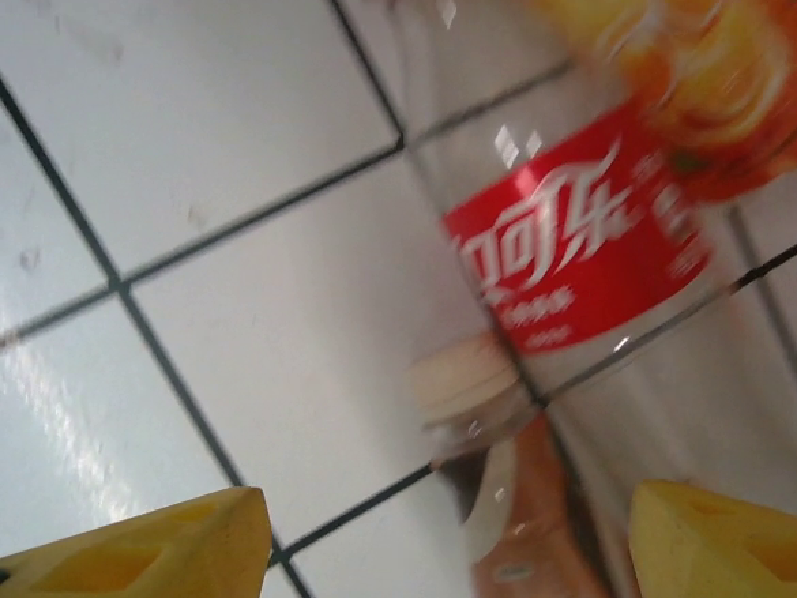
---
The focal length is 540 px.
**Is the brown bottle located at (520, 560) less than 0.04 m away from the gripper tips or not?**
No

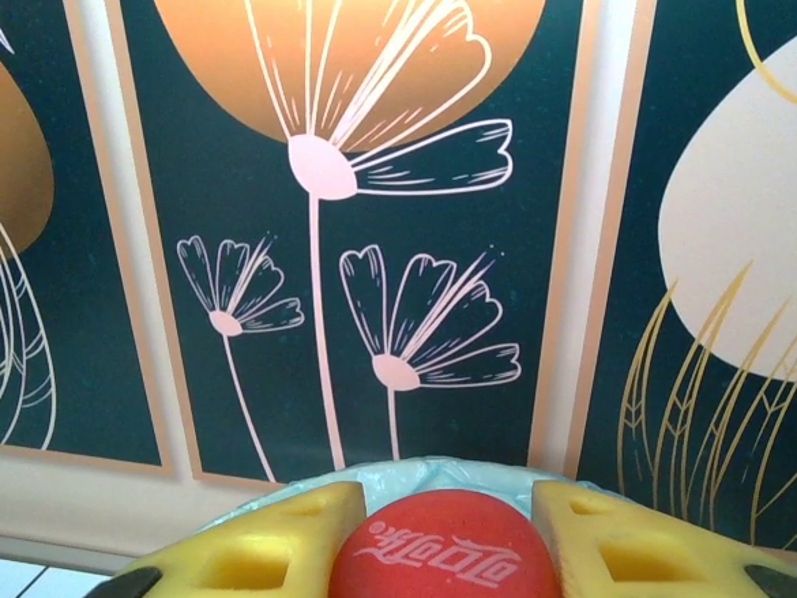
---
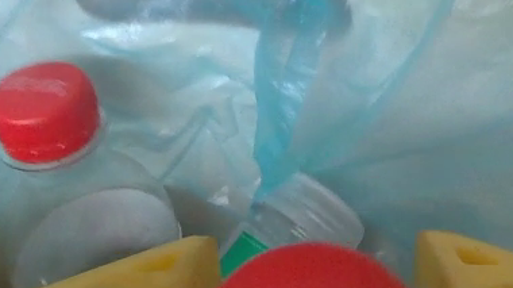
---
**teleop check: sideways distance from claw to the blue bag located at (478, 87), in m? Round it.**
Right: 0.04 m

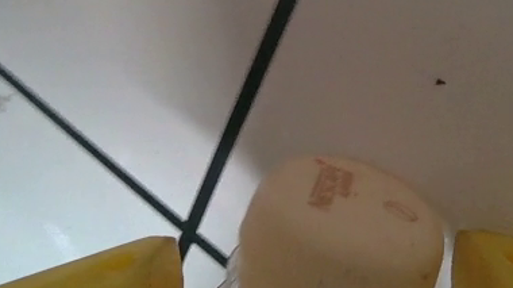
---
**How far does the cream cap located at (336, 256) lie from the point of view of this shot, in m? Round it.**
0.08 m

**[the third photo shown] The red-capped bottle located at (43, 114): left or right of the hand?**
Left

